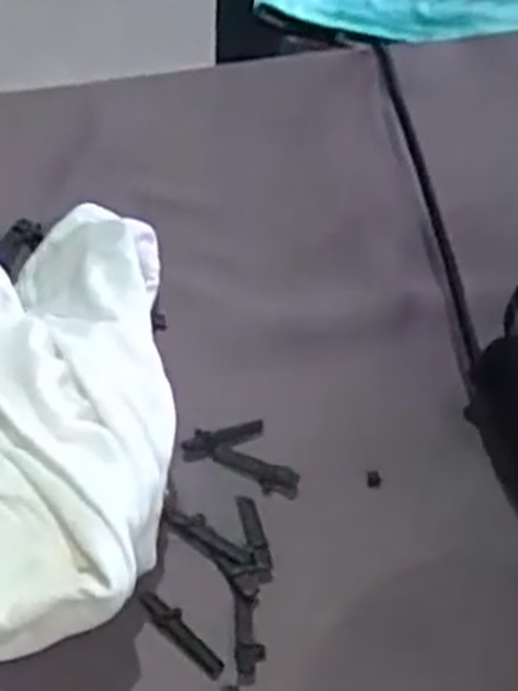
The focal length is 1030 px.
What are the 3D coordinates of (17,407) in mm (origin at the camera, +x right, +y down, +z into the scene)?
(-80, 21, 339)

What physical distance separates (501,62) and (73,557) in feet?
1.205

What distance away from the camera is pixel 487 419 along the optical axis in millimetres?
405

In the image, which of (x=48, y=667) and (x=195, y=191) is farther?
(x=195, y=191)

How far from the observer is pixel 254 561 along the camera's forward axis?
1.167ft

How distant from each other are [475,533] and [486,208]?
0.193m

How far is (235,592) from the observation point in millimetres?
346

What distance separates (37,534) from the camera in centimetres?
31.8

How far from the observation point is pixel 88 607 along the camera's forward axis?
30.6 centimetres

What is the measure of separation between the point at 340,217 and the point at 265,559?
0.607 ft

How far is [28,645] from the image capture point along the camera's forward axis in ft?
1.039

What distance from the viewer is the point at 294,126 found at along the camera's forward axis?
20.53 inches

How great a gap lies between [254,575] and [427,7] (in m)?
0.729

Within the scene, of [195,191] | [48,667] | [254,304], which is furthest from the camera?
[195,191]

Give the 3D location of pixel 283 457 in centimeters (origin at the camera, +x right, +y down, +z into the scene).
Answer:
(0.9, 4.4, 39.6)

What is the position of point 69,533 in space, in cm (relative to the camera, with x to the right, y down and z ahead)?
(-6.0, 5.9, 31.6)

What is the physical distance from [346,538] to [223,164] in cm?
22.0

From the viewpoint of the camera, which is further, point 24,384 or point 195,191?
point 195,191

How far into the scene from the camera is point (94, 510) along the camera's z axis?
0.317 meters

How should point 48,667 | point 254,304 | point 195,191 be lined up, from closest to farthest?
point 48,667 → point 254,304 → point 195,191

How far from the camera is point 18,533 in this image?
1.045ft

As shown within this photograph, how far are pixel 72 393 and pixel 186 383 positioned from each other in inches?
3.34

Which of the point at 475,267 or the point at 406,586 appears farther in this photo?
the point at 475,267
